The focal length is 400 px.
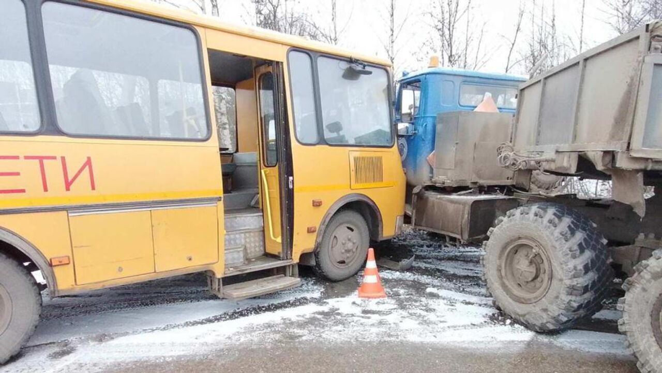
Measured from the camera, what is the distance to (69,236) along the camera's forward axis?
3.22 meters

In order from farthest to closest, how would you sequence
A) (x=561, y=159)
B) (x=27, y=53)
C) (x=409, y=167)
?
(x=409, y=167)
(x=561, y=159)
(x=27, y=53)

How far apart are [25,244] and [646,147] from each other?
4.64m

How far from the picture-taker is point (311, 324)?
4008 millimetres

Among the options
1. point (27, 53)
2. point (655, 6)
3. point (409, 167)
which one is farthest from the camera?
point (655, 6)

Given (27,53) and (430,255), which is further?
(430,255)

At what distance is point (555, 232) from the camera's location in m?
3.60

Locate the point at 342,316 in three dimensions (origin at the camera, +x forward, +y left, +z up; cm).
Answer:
(420, -12, -135)

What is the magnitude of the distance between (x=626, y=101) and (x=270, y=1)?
13212 mm

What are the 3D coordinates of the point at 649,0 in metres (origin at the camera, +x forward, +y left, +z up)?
(12.77, -10.09, 5.88)

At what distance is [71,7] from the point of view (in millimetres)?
3268

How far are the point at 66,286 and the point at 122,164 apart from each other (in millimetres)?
1067

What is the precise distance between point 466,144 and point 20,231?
5103 mm

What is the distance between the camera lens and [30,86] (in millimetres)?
3102

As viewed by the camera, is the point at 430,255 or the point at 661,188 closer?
the point at 661,188

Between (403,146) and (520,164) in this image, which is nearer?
(520,164)

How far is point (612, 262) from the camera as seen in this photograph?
359 centimetres

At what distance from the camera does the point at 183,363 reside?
128 inches

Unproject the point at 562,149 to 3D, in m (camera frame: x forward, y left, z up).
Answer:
(3.63, -2.09, 0.33)

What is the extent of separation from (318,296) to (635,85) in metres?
3.66

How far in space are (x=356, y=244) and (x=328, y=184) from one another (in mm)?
1031

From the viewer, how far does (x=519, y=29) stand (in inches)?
664

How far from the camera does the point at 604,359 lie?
10.9ft
